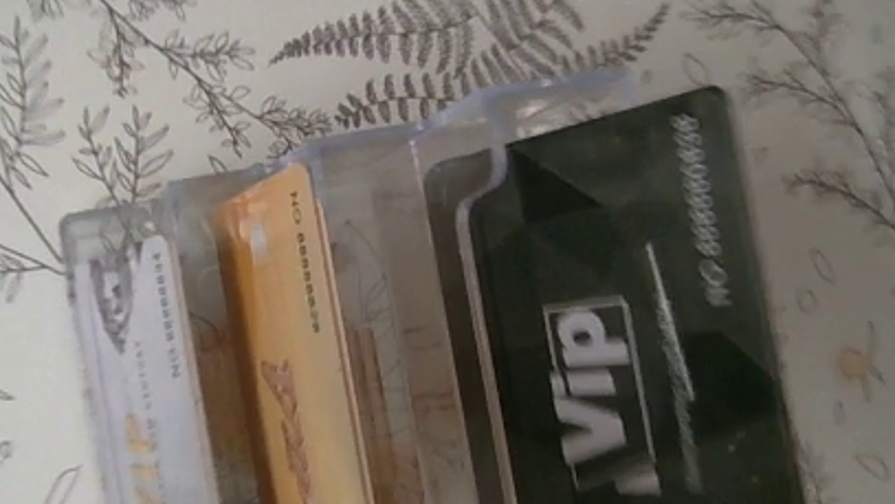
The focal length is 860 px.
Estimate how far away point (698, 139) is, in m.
0.122
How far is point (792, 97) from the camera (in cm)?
24.6
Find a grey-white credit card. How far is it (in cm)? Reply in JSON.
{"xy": [150, 395], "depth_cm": 17.8}
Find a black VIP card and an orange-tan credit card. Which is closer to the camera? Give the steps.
Black VIP card: at (645, 351), depth ≈ 13.0 cm
Orange-tan credit card: at (304, 417), depth ≈ 15.7 cm
Comparison: 13.0 < 15.7
Answer: black VIP card
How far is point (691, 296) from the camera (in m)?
0.125
